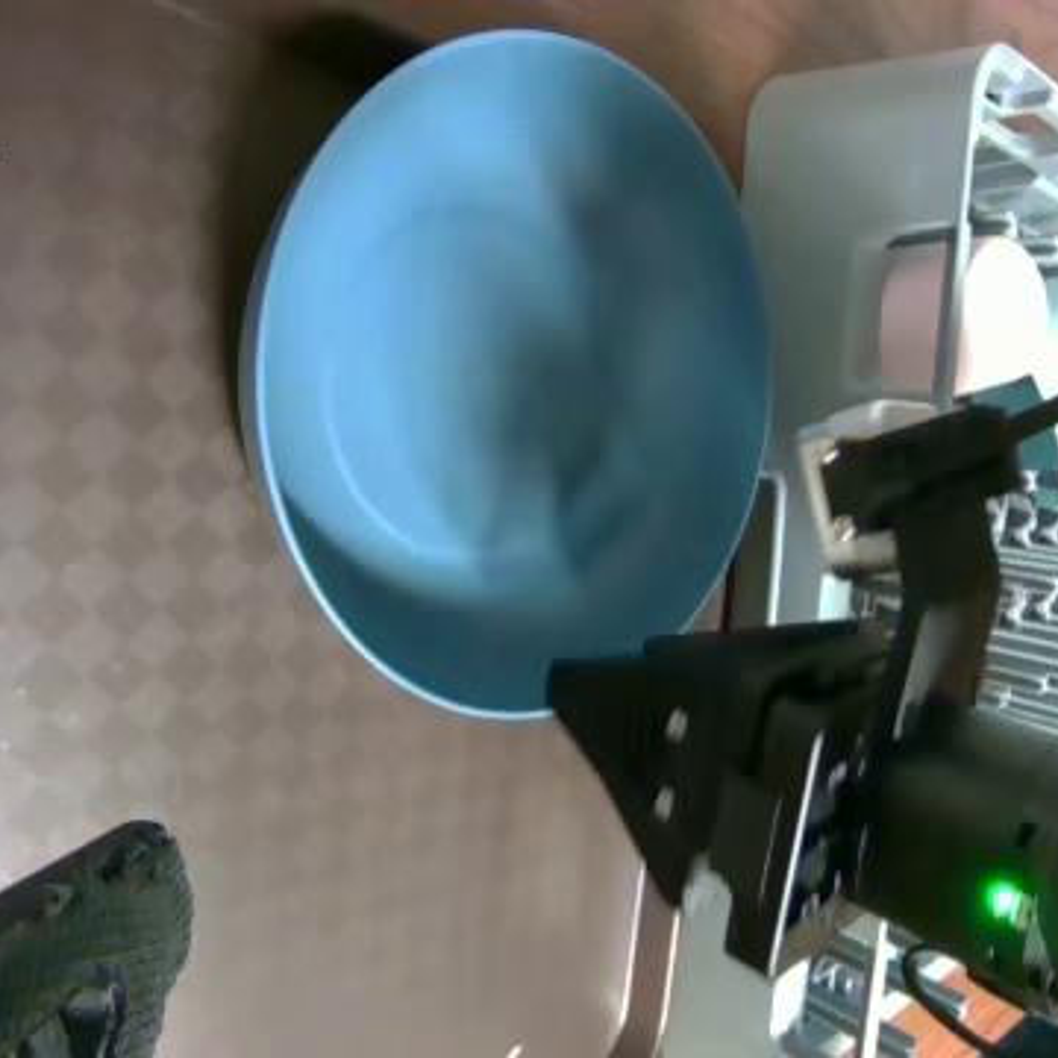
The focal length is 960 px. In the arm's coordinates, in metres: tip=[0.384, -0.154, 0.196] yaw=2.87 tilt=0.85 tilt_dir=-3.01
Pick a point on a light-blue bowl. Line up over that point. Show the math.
Light-blue bowl: at (504, 368)
Where the gripper would land: (8, 572)
Gap right in the picture ~ 0.156 m
Gap up in the picture ~ 0.052 m
Picture right, in the arm's axes = (cos(yaw), sin(yaw)) = (cos(2.87), sin(2.87)) = (-0.963, 0.268)
Picture up, in the arm's axes = (-sin(yaw), cos(yaw)) = (-0.268, -0.963)
Move = gap right * picture right + gap up * picture up = 0.156 * (-0.963, 0.268) + 0.052 * (-0.268, -0.963) = (-0.164, -0.008) m
New position = tip + move = (0.384, -0.154) + (-0.164, -0.008) = (0.220, -0.162) m
Length of the move = sqrt((-0.164)**2 + (-0.008)**2) = 0.164 m
Lined up before moving (within 0.02 m)? 0.164 >= 0.02, so no
